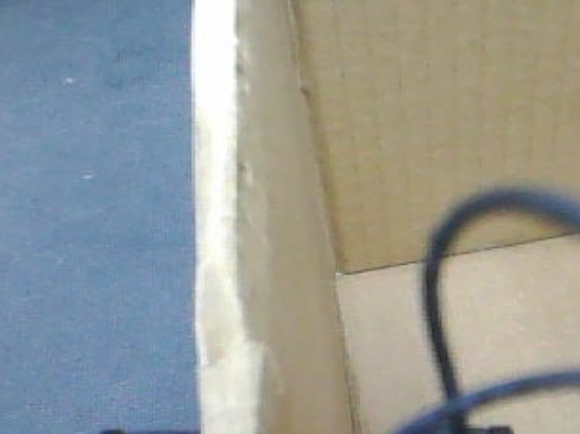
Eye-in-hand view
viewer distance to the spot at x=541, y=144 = 31.4cm.
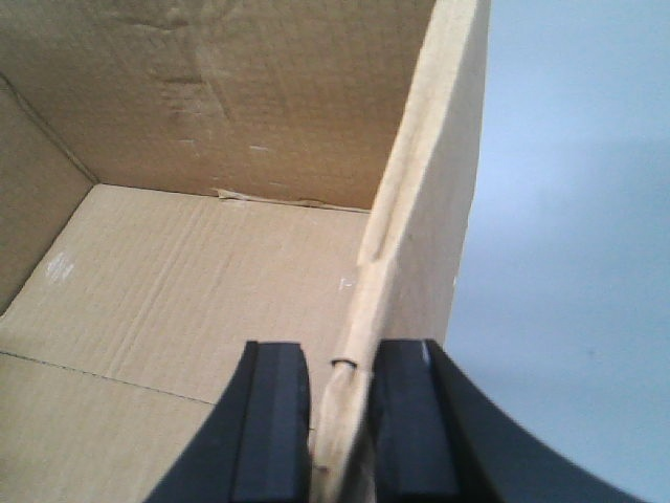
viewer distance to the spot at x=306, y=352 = 30.2cm.
